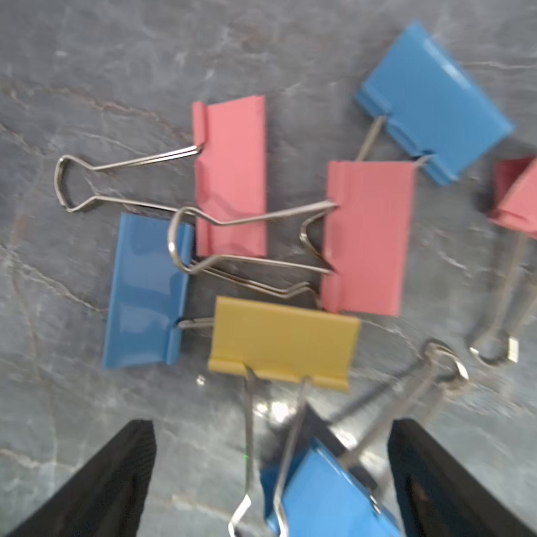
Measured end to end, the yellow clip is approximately 2.0 inches.
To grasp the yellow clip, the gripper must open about 1.0 inches.
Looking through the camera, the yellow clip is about 4.3 inches away.
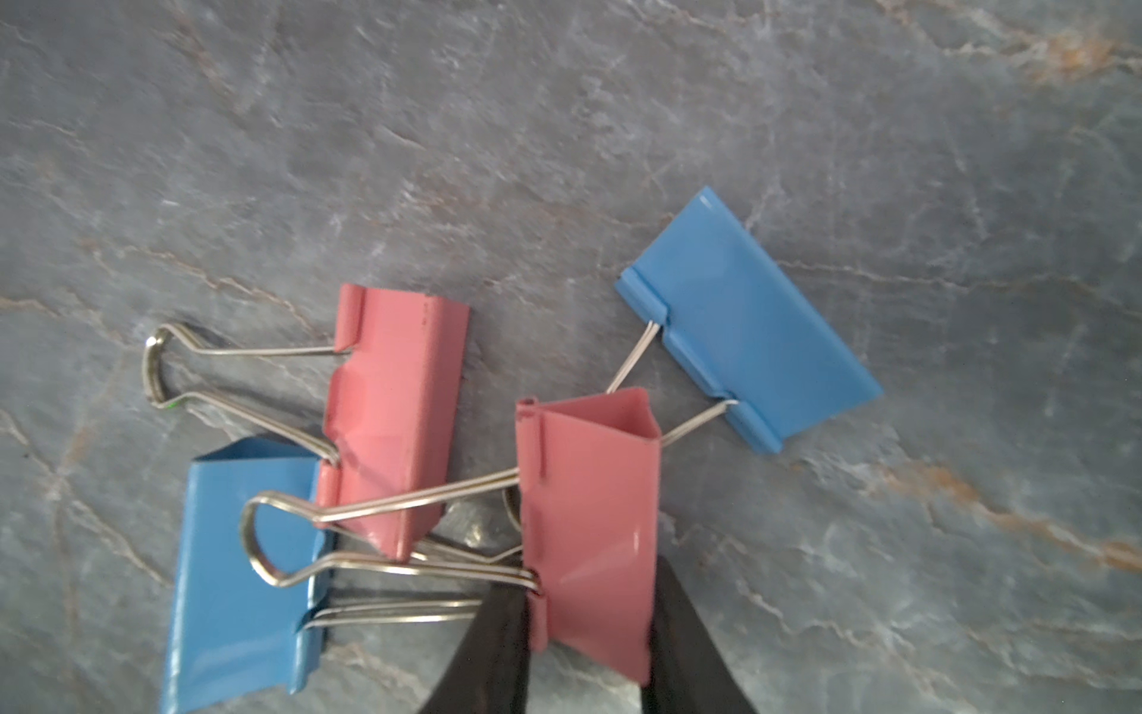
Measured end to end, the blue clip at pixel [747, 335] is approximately 1.9 inches.
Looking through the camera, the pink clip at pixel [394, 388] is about 3.3 inches away.
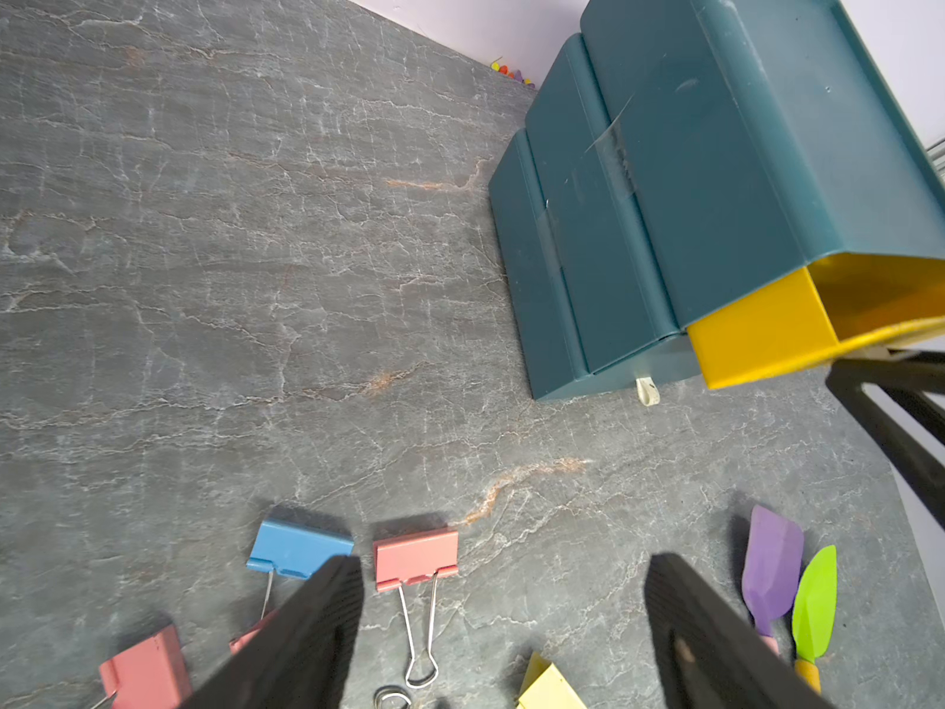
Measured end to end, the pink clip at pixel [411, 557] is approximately 2.0 inches.
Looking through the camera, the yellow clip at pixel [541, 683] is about 9.9 inches away.
